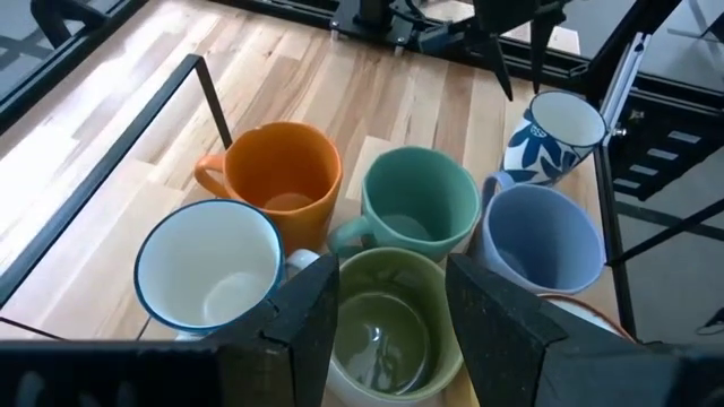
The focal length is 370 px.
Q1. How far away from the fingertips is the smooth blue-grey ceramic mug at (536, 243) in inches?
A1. 10 inches

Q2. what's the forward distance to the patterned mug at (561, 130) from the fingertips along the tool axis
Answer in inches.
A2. 11 inches

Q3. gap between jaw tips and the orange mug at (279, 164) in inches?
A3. 9 inches

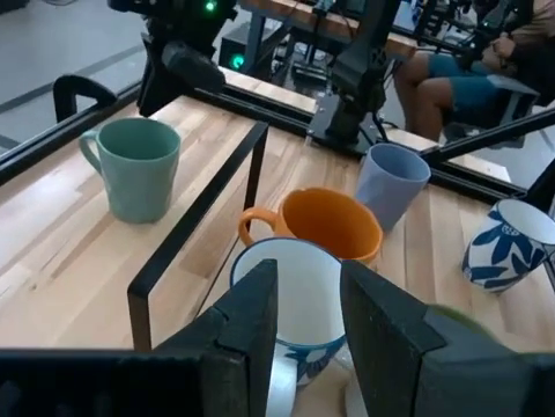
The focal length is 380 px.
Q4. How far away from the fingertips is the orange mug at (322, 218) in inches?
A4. 10 inches

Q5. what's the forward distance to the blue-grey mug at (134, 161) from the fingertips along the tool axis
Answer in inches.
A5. 11 inches

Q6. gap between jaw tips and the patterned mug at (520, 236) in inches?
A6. 17 inches

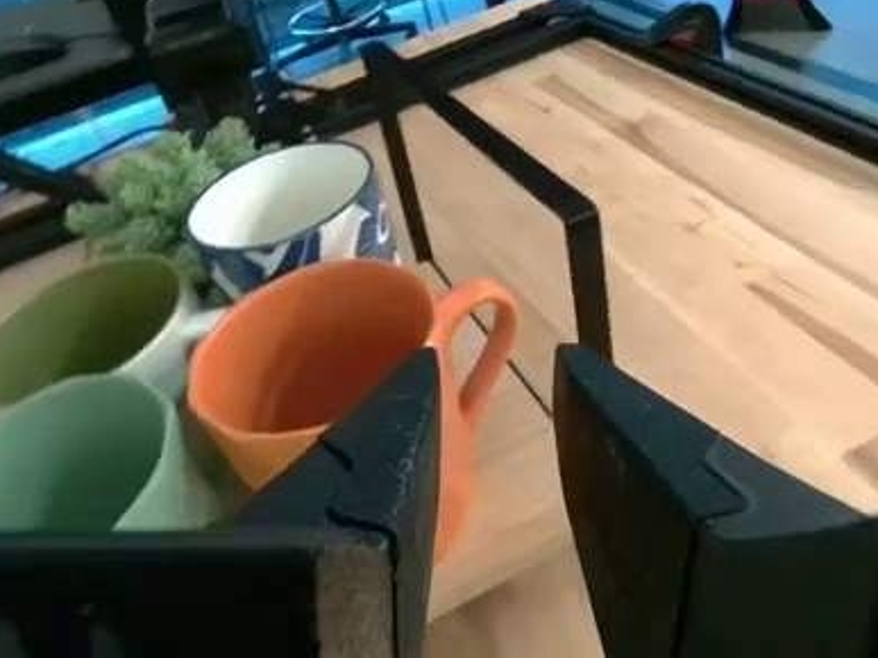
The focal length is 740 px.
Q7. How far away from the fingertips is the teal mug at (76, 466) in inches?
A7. 9 inches

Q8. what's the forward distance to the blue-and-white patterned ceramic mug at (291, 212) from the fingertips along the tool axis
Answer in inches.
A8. 9 inches

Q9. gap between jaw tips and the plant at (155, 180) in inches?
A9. 14 inches

